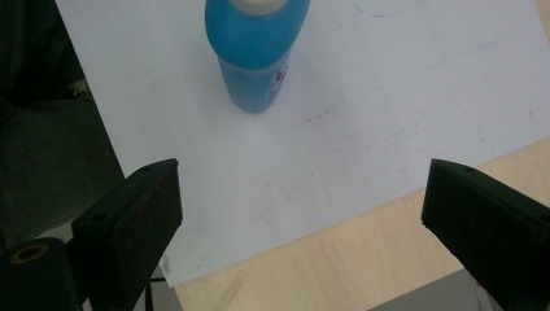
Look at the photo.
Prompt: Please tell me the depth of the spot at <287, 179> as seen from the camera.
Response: About 30.9 centimetres

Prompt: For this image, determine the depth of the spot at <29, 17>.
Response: About 43.5 centimetres

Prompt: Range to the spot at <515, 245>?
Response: About 6.3 centimetres

